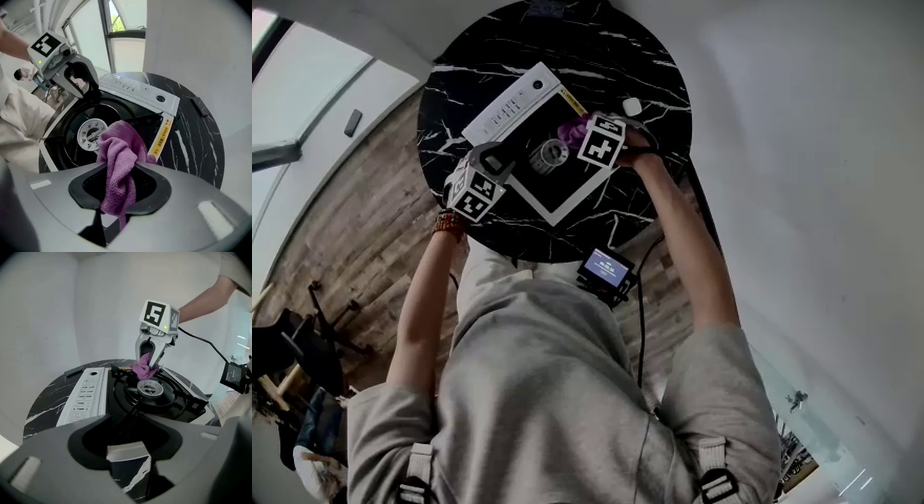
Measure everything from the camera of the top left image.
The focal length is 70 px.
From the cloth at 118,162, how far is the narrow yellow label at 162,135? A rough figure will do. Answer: 4 inches.
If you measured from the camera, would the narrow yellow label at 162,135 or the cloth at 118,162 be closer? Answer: The cloth.
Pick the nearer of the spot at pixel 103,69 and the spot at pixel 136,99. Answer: The spot at pixel 136,99.
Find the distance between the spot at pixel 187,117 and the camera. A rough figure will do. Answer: 9 inches.
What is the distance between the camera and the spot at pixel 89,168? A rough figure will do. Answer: 3 inches.
